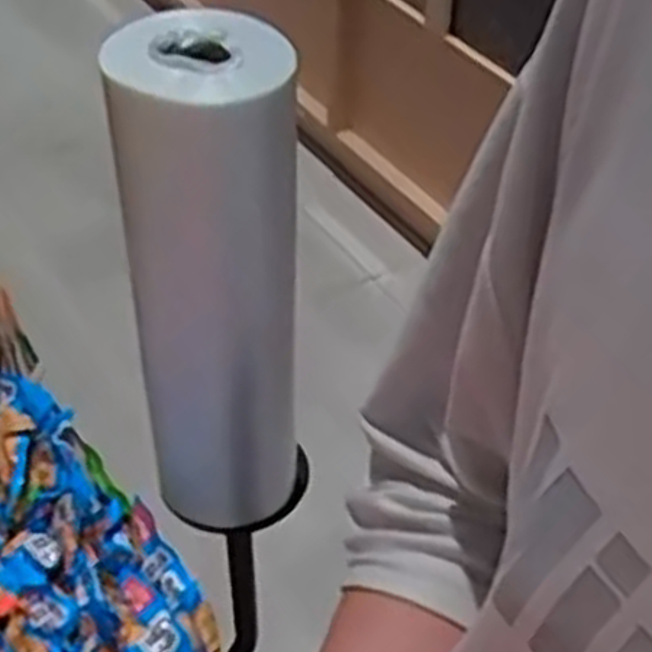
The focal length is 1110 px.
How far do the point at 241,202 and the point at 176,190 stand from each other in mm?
34

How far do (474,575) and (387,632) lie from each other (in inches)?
1.65

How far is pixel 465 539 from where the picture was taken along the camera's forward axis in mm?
443

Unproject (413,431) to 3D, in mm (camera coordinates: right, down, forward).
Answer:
(37, 45, 474)

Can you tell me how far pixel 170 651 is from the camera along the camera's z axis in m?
0.62

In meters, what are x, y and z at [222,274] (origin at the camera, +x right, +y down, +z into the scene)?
(-0.053, -0.026, 0.564)

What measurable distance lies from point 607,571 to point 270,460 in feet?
1.41

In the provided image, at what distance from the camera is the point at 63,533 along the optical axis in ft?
2.31

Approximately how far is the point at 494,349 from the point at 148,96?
0.21 m

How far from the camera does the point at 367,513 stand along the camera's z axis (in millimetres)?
472

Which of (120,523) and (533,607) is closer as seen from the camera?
(533,607)

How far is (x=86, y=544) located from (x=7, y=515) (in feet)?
0.18

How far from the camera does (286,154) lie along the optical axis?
0.54 metres

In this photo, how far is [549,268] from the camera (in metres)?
0.33

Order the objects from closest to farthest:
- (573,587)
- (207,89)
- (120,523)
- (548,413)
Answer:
1. (573,587)
2. (548,413)
3. (207,89)
4. (120,523)

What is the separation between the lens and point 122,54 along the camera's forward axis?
0.52 metres

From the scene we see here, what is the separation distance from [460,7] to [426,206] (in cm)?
51.2

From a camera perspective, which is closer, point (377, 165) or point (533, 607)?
point (533, 607)

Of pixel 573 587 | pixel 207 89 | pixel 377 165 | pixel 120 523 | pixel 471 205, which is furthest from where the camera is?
pixel 377 165

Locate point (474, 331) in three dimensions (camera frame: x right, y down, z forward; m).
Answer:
(0.051, 0.002, 0.383)

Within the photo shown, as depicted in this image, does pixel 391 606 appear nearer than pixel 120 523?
Yes

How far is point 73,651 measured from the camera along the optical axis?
2.161ft

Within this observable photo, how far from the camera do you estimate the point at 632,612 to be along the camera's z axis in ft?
0.81
